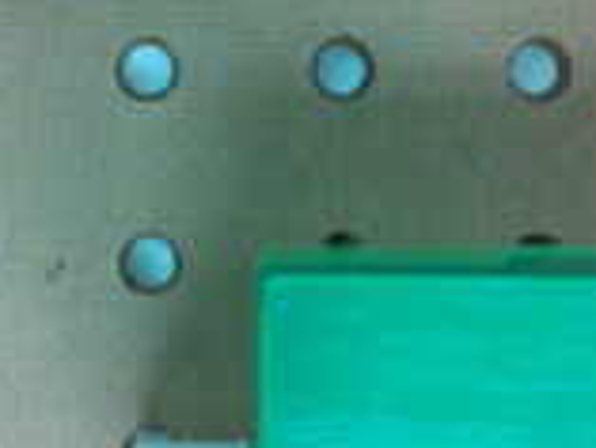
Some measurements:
Pixel column 111, row 43 lies at roughly 5.7 inches from the camera.
As far as I can tell, pixel column 187, row 275 is 5.8 inches from the camera.
Measured from the camera, pixel column 586, row 434 is 4.6 inches away.
Pixel column 301, row 301 lies at roughly 4.5 inches from the camera.
Measured from the camera, pixel column 582, row 66 is 5.8 inches away.
